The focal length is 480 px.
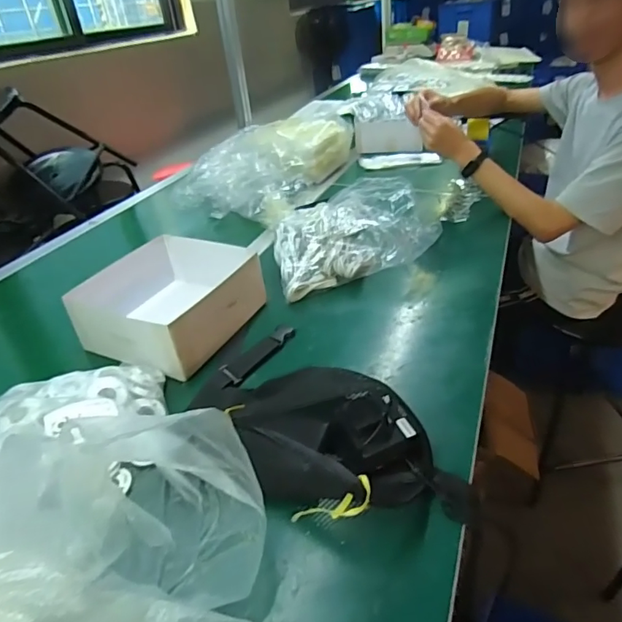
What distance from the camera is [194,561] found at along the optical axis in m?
0.460

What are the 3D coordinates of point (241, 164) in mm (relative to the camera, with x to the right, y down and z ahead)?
(-168, -358, 1141)

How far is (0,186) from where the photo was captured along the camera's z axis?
1740mm

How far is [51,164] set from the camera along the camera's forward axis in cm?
183.6

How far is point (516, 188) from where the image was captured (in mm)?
956

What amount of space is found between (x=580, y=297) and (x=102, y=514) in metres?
1.084

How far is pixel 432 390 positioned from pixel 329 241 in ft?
1.078

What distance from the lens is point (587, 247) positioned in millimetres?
1023

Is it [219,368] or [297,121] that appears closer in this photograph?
[219,368]

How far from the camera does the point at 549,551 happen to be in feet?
4.619

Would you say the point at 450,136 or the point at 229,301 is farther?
the point at 450,136

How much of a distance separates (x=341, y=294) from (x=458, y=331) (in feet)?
0.688

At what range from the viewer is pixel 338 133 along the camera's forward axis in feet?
4.230

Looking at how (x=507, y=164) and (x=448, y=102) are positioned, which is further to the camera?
(x=507, y=164)

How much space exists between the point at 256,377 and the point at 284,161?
67.5 centimetres

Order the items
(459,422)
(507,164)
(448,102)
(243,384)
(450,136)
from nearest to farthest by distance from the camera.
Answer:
1. (459,422)
2. (243,384)
3. (450,136)
4. (448,102)
5. (507,164)

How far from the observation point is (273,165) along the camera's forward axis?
3.734ft

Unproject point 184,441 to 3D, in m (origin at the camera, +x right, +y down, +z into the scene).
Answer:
(-0.126, 0.129, 0.507)

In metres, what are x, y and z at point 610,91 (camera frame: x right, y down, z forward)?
(0.635, -0.467, 0.931)

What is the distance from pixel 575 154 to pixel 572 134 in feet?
0.185

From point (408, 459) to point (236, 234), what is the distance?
0.805 metres

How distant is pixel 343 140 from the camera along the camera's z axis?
1.313m

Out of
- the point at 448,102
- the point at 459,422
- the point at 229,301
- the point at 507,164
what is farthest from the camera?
the point at 507,164
